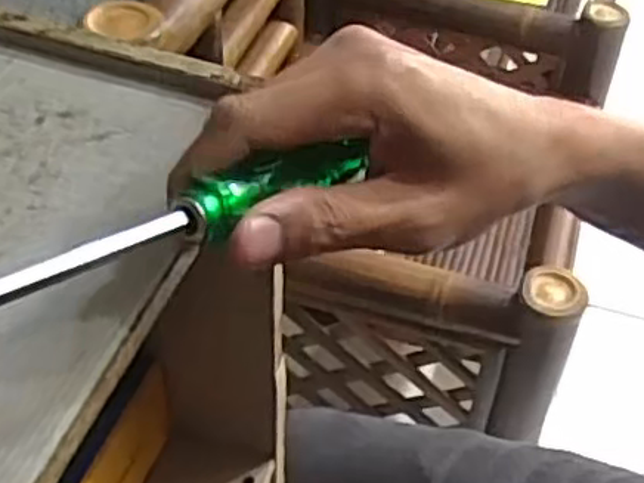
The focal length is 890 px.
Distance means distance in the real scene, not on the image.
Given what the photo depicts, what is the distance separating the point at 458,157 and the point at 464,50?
1066 millimetres

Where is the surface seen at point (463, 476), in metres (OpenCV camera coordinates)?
(0.097, 0.160, 0.611)

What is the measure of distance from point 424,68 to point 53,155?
142 millimetres

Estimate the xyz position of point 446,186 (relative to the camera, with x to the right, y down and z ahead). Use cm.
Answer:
(4.2, -1.9, 29.8)

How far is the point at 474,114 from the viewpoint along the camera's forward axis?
0.30 m

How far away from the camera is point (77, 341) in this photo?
0.29 meters

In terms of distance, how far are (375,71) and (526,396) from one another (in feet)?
2.37

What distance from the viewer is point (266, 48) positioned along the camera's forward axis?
46.44 inches

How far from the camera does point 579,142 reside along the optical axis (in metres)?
0.33

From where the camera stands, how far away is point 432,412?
1.04m

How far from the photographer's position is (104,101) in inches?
14.28

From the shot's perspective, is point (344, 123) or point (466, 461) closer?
point (344, 123)

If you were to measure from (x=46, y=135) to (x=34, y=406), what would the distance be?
0.383ft

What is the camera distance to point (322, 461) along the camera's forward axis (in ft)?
2.23

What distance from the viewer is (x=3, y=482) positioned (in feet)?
0.85

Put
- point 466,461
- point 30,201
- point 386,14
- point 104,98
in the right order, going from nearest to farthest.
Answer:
point 30,201 < point 104,98 < point 466,461 < point 386,14

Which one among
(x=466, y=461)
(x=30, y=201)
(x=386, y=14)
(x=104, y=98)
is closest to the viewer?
(x=30, y=201)

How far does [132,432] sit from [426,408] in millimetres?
585

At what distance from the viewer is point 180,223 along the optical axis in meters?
0.27

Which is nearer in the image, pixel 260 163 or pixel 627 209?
pixel 260 163

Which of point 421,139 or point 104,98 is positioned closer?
point 421,139

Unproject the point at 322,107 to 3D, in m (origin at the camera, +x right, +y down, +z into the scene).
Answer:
(0.001, -0.043, 0.283)

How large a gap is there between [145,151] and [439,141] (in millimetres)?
116
